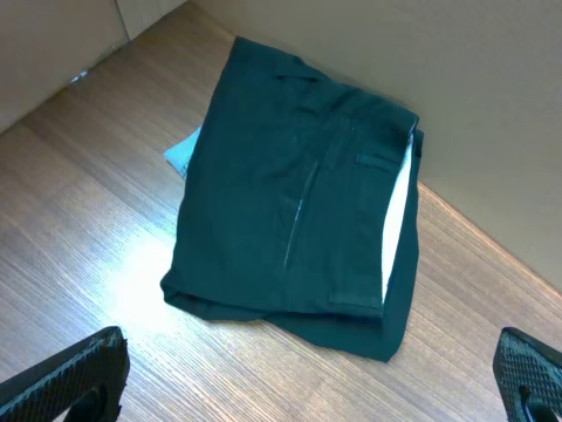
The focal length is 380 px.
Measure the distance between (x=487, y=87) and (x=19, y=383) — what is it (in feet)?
1.237

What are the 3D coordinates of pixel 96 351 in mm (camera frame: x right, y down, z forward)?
(-39, 30, 85)

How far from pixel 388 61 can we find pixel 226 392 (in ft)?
1.279

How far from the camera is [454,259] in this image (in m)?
0.479

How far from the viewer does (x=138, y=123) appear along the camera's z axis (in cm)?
50.3

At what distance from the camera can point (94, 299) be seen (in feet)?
1.409

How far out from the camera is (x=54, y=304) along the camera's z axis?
425mm

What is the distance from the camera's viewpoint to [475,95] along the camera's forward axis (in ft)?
1.129

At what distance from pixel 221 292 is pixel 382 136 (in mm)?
244

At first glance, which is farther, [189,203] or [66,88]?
[66,88]

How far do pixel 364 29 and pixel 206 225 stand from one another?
0.257 meters

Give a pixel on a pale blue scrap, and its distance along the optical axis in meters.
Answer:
(179, 154), 0.469 meters

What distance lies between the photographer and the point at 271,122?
1.388ft

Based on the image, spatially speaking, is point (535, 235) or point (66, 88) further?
point (66, 88)

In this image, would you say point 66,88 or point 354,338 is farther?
point 66,88

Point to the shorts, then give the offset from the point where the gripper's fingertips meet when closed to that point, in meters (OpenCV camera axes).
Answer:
(292, 199), offset (0.005, -0.046, 0.310)

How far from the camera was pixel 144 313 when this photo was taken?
42.9 cm

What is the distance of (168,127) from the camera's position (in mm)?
504

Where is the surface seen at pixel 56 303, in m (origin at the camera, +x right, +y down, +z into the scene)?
(-0.238, 0.098, 0.426)
